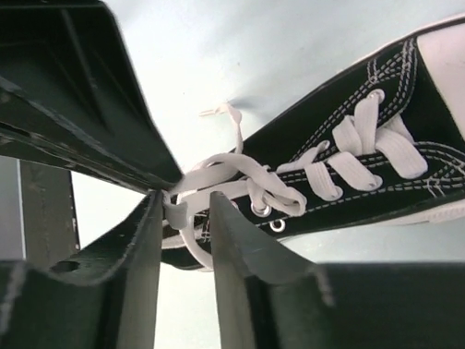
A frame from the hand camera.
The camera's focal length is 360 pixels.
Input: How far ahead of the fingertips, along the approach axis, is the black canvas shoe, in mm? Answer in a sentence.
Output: Along the gripper's pointing direction, the black canvas shoe lies ahead of the fingertips by 18 mm.
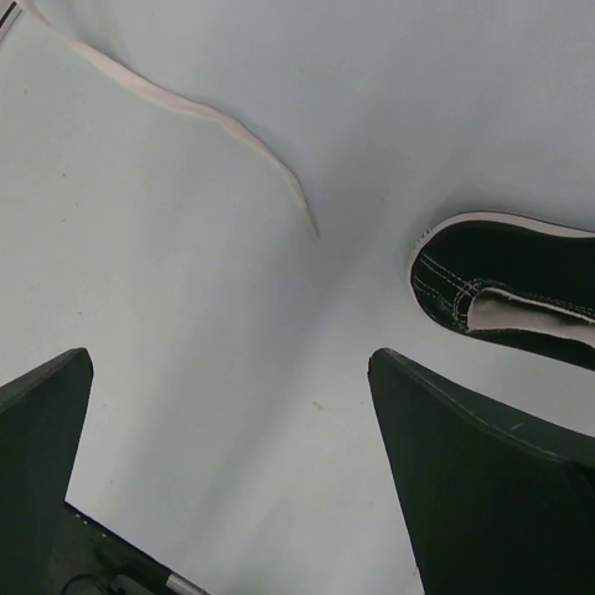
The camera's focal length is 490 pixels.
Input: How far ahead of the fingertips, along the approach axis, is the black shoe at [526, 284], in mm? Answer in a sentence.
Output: Along the gripper's pointing direction, the black shoe at [526, 284] lies ahead of the fingertips by 59 mm.
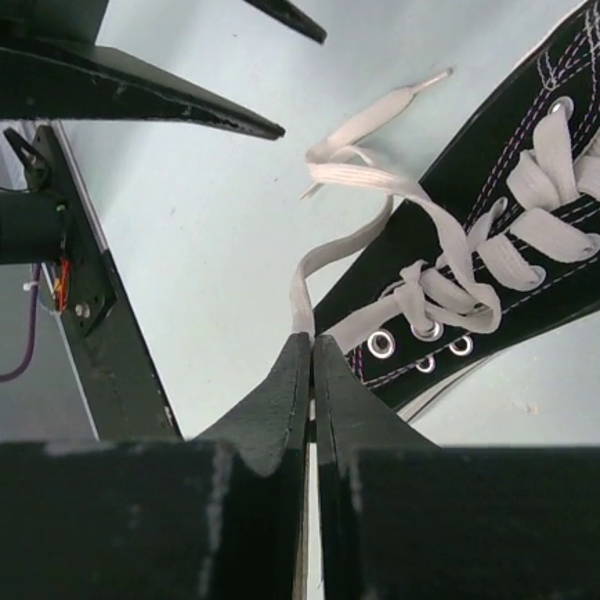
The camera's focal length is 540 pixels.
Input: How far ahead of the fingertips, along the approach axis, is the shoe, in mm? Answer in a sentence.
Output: Along the gripper's pointing direction, the shoe lies ahead of the fingertips by 23 mm.
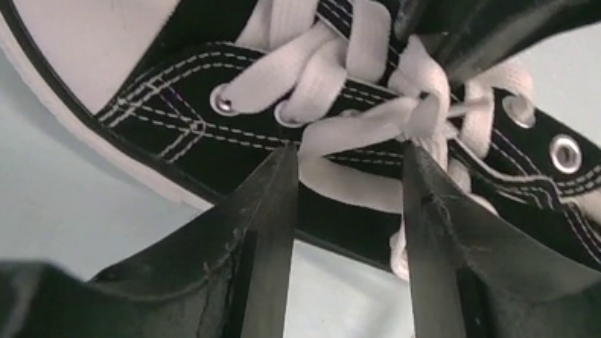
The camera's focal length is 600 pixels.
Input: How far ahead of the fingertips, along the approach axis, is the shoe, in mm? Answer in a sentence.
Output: Along the gripper's pointing direction, the shoe lies ahead of the fingertips by 24 mm.
